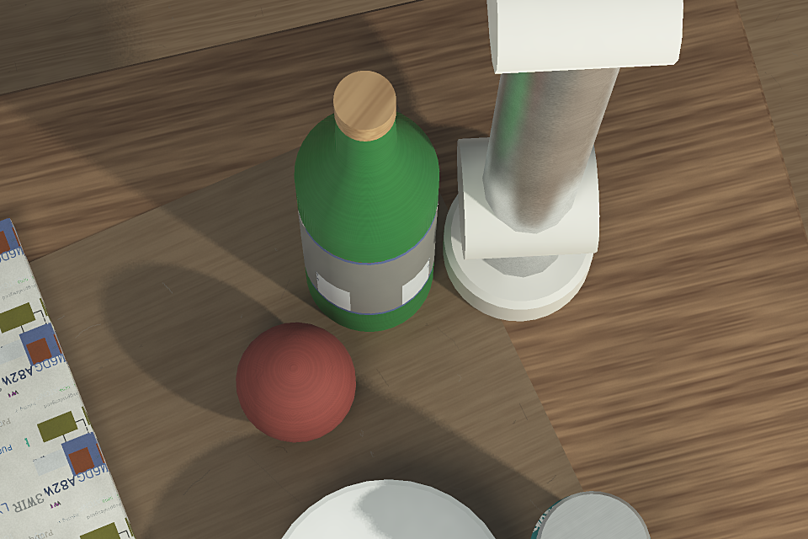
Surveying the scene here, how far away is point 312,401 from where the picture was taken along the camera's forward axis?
1.376 m

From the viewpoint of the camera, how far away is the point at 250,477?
142.7 cm

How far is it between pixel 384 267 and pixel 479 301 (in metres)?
0.127

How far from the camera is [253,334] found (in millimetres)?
1450

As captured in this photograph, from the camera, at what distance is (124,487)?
4.675 feet

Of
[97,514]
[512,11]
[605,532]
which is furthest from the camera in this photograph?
[97,514]

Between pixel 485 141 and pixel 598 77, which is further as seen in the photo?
pixel 485 141

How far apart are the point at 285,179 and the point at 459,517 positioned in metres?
0.238

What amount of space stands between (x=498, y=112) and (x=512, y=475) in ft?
1.070

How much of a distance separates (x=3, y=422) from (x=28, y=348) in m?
0.045

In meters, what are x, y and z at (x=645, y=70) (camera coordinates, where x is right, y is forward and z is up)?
(0.148, 1.497, 0.121)

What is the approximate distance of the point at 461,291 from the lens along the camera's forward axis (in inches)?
56.86

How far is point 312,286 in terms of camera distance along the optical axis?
1.424 metres

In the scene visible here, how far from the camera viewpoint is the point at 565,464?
143.0 cm

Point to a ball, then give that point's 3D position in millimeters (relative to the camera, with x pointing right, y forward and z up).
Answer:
(295, 382), at (-60, 1372, -63)

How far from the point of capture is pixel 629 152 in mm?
1482

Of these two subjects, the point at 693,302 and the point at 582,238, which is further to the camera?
the point at 693,302

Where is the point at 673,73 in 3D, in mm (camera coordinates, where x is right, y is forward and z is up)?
(164, 1496, 119)
